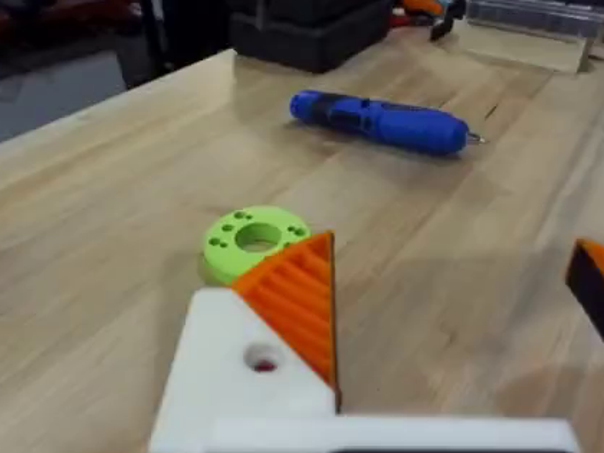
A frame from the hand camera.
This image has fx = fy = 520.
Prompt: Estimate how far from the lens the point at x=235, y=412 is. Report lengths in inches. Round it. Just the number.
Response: 5

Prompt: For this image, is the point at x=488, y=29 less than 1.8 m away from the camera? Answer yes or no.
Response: Yes.

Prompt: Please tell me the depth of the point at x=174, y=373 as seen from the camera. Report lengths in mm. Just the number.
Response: 130

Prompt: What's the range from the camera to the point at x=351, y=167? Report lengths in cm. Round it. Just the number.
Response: 55

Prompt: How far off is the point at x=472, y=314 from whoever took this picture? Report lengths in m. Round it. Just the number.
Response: 0.38

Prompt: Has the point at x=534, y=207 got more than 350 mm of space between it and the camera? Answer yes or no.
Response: Yes.

